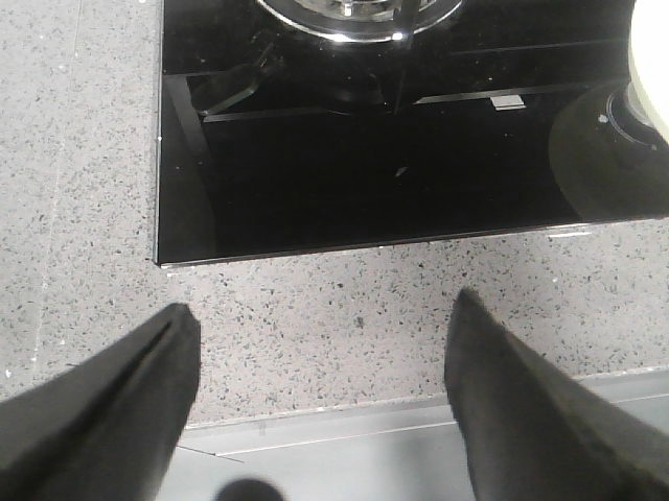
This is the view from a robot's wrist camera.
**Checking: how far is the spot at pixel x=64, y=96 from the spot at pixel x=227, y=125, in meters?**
roughly 0.112 m

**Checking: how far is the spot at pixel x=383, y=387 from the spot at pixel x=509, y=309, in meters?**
roughly 0.084 m

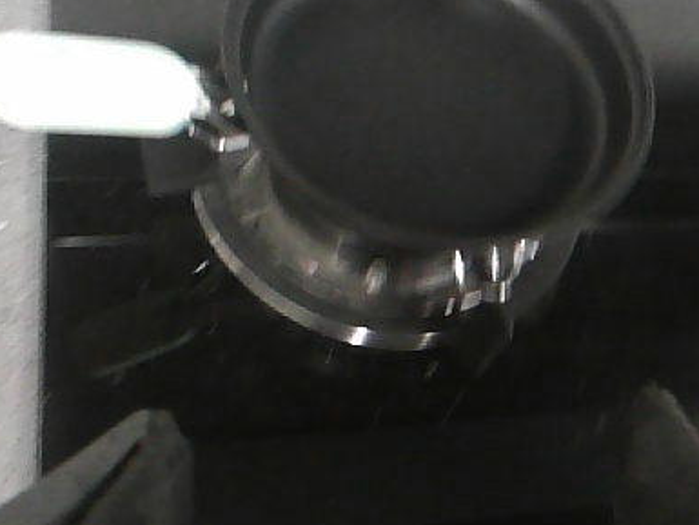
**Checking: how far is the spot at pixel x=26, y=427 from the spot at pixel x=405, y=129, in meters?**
roughly 0.179 m

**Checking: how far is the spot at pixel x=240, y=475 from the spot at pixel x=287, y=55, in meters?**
roughly 0.162 m

